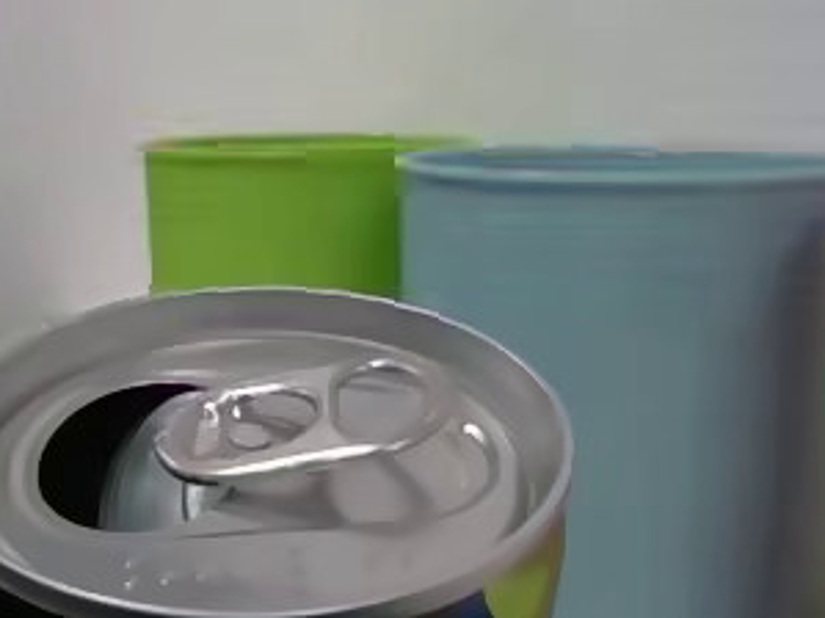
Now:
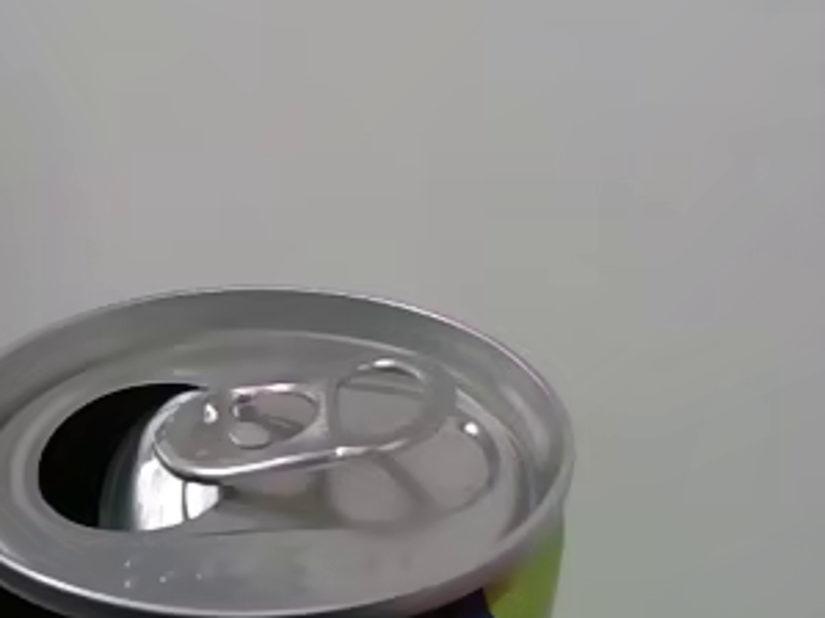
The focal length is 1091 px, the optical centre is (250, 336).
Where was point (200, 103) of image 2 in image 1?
out of view
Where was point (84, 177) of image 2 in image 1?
out of view
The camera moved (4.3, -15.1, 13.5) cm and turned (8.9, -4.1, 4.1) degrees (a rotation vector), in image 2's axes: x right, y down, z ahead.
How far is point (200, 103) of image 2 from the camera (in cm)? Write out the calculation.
Same point in image 1: out of view, so can't triangulate
Depth by eye ≈ 68.8 cm
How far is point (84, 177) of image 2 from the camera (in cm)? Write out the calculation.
Same point in image 1: out of view, so can't triangulate
Depth by eye ≈ 82.7 cm
